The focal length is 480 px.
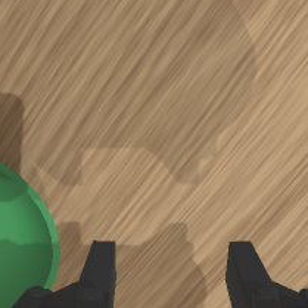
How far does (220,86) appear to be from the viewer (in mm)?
188

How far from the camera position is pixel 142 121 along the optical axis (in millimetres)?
192

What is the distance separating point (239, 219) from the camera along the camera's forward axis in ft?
0.692

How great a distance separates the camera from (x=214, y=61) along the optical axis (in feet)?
0.605
